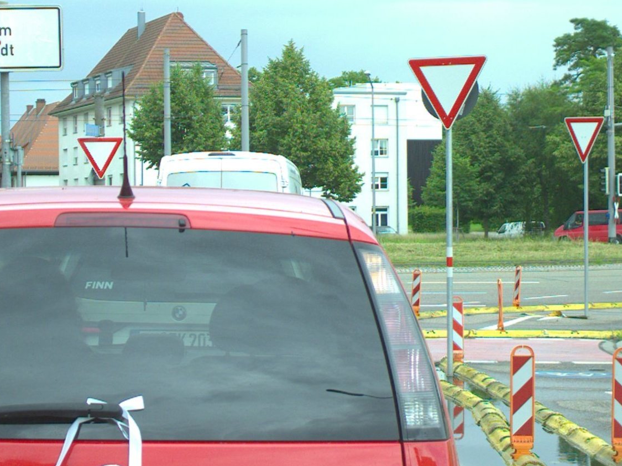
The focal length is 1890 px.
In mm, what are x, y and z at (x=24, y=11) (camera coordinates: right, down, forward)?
(-3502, -2692, 23090)

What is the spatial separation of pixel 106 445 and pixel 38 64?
19.6 metres

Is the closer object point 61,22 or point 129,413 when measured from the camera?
point 129,413

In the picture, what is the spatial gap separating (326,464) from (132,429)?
410mm

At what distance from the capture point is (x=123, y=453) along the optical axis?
4010mm

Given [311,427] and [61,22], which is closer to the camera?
[311,427]

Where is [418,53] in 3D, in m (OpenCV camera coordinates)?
(1.09, -1.81, 19.26)

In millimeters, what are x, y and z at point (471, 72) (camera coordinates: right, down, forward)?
(1617, -1618, 19209)

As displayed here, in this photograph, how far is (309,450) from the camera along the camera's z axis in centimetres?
413

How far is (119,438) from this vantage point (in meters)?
3.90

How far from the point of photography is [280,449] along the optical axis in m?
3.94

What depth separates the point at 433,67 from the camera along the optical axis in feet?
63.4

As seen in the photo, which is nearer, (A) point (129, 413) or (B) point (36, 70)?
(A) point (129, 413)

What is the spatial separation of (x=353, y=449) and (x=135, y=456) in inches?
18.4

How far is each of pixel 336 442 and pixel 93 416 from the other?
0.52m

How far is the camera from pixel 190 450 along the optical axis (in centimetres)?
400

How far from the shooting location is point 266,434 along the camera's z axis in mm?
3934

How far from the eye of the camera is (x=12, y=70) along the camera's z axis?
75.6ft

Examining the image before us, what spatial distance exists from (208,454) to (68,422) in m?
0.31

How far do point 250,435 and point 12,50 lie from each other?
15458 millimetres

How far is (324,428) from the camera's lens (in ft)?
13.0
